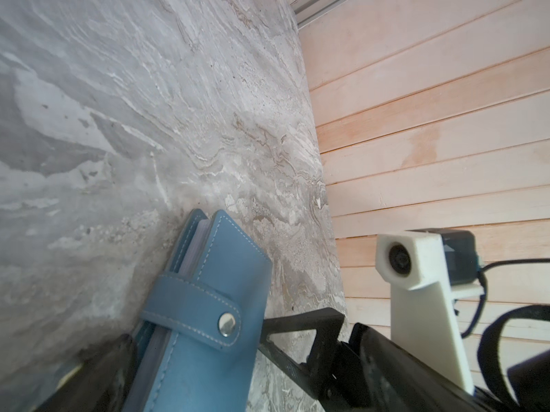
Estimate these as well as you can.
How far from the camera would you say point (482, 288) is, in meters? A rough figure will do.
0.16
Which of point (43, 370) and point (405, 324) is at the greater distance from the camera?
point (405, 324)
From the viewpoint of this shot, is point (0, 245) under 0.13m away?
yes
